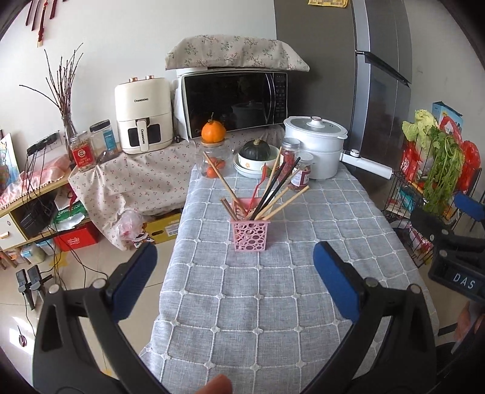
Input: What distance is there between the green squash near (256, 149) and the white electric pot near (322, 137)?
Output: Best guess: 8.7 inches.
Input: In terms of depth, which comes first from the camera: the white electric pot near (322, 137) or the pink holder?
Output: Looks like the pink holder.
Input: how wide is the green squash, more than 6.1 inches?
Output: Nope.
